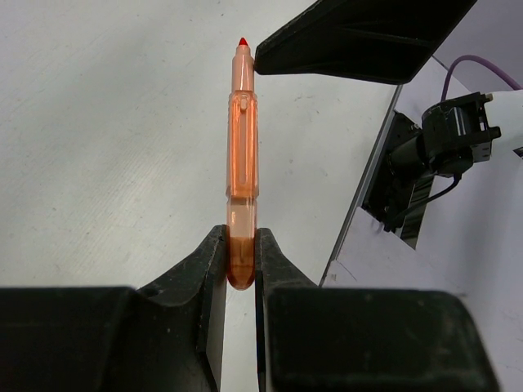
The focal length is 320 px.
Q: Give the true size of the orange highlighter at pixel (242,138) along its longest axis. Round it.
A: 11 cm
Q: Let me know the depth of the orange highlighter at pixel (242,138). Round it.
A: 14 cm
